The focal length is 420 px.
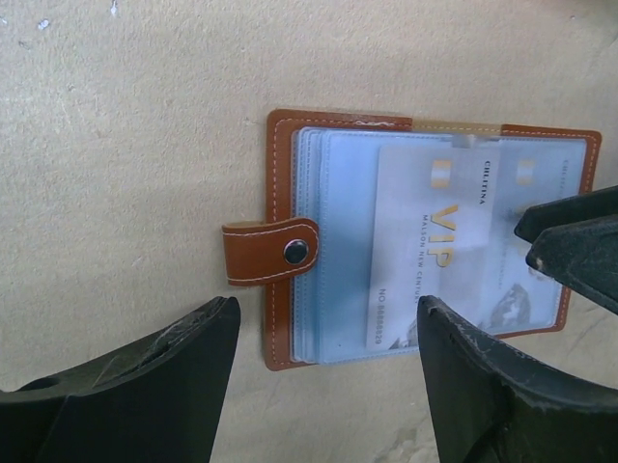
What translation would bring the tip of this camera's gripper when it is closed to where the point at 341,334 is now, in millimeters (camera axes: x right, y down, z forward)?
(7, 15, 19)

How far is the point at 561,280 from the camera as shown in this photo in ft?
0.395

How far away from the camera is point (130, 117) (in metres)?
0.142

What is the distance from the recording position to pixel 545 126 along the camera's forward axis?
7.25 inches

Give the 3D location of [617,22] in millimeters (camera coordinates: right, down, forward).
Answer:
(145, -98, 181)

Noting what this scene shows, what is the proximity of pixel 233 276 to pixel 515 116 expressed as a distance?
0.460ft

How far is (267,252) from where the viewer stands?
14.7 cm

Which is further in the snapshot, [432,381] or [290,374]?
[290,374]

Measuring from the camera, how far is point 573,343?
8.83 inches

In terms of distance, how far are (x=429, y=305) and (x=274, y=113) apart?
0.280ft

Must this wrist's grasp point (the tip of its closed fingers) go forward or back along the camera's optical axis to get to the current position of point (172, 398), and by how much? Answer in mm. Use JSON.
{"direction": "back", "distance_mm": 55}

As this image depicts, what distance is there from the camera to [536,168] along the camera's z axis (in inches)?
6.83

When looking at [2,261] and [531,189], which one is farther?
[531,189]

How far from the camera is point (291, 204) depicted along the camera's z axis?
15.3 cm

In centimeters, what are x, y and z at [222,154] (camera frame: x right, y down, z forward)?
(-3.0, -2.7, 15.2)

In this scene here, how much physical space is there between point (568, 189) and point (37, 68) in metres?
0.209

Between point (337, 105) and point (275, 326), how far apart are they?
3.52 inches

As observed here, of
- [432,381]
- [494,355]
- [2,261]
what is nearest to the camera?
[494,355]

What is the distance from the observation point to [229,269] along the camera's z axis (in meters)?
0.149

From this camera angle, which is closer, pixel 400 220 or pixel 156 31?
pixel 156 31

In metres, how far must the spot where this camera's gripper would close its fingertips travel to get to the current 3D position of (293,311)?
0.021

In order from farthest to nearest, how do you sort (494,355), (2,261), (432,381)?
(2,261)
(432,381)
(494,355)

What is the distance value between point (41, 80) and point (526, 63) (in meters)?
0.183

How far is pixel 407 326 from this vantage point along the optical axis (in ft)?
0.569

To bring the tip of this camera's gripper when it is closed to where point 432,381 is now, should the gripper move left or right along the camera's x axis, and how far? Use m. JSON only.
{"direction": "right", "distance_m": 0.030}

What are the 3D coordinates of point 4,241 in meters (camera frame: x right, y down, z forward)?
(-0.097, 0.003, 0.141)
